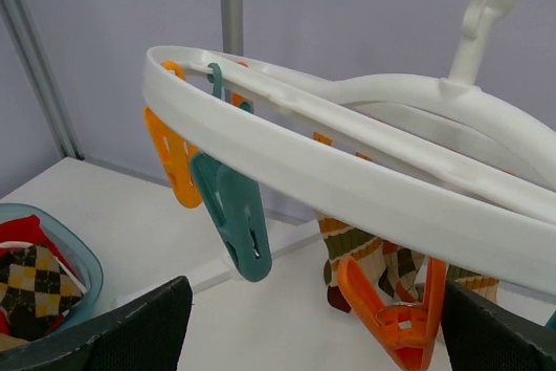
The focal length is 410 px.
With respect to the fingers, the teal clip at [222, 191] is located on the left.
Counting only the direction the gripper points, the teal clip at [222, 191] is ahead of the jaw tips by 2 in.
